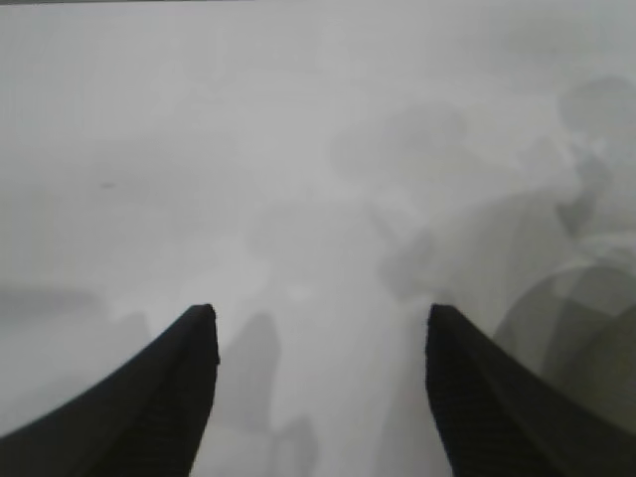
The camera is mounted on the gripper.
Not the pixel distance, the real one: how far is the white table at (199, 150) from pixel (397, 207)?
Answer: 11.4 centimeters.
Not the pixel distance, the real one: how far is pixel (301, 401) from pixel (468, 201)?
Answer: 15.6 centimeters.
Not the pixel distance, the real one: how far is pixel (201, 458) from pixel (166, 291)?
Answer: 7.1 centimeters.
